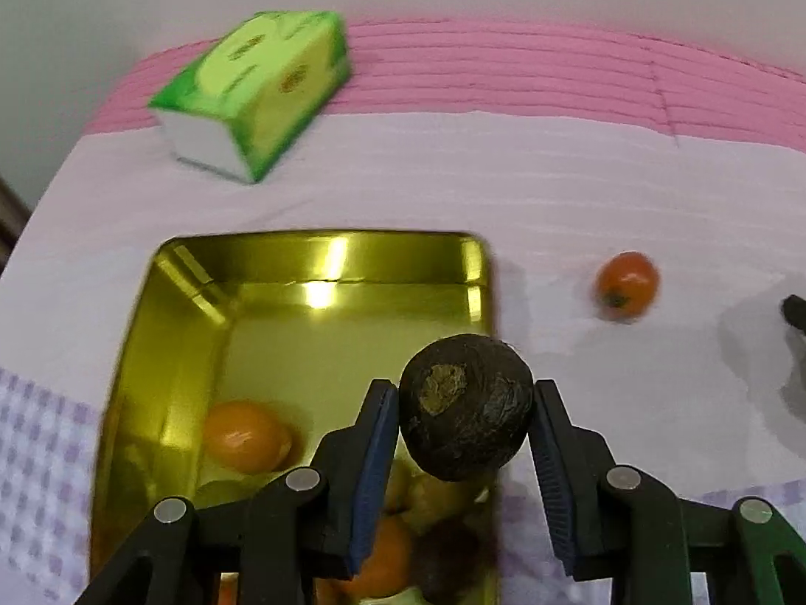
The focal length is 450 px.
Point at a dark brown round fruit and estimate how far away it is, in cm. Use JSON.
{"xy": [467, 408], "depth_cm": 10.6}
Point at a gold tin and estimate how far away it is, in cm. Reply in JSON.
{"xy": [327, 259], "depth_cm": 22.1}
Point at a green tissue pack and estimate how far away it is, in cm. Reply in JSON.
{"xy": [257, 93], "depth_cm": 24.9}
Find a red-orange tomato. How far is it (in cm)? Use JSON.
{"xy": [627, 286], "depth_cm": 21.4}
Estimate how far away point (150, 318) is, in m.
0.190
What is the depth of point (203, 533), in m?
0.063
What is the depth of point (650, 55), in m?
0.357
